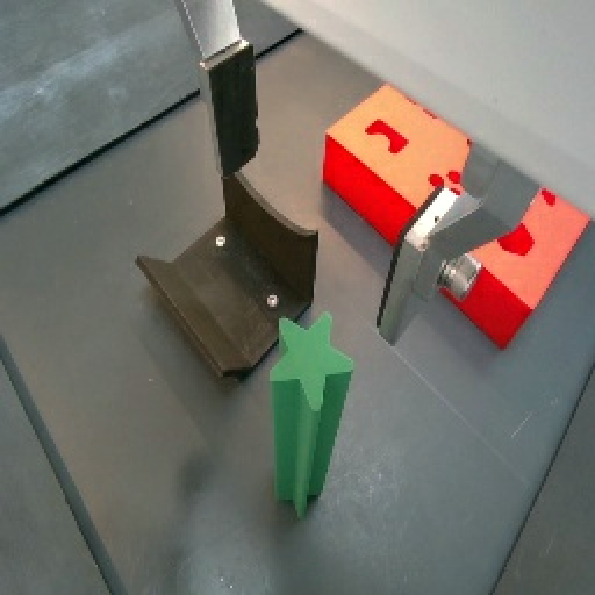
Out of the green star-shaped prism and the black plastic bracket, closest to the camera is the green star-shaped prism.
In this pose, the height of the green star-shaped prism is 151 millimetres.
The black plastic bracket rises 59 millimetres from the table.
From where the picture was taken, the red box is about 366 millimetres away.
